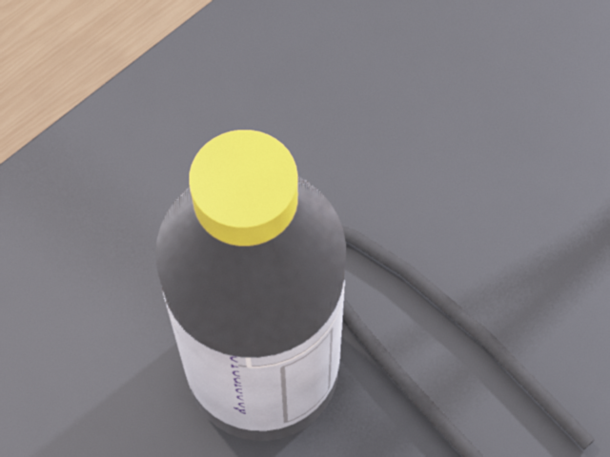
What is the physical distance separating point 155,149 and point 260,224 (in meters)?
0.209

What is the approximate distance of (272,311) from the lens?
40.3cm

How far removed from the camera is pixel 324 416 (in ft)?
1.711

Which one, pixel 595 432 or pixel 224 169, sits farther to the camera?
pixel 595 432

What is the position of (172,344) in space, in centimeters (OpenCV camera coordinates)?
(-5.2, 4.6, 53.4)

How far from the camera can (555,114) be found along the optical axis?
57.5cm

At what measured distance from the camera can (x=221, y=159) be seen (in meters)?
0.376

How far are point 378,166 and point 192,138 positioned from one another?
0.080 m

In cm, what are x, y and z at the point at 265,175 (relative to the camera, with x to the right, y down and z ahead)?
(-1.1, -1.5, 37.4)

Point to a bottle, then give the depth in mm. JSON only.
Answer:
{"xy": [254, 288], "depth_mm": 395}

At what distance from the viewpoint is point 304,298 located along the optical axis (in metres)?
0.406

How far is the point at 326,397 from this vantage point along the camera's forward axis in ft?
1.676

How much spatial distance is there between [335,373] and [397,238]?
2.95 inches

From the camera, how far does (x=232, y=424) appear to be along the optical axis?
0.503m

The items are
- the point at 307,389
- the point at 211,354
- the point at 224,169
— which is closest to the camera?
the point at 224,169

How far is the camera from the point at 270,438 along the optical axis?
515 mm

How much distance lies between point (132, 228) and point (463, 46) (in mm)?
165

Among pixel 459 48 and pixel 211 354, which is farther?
pixel 459 48
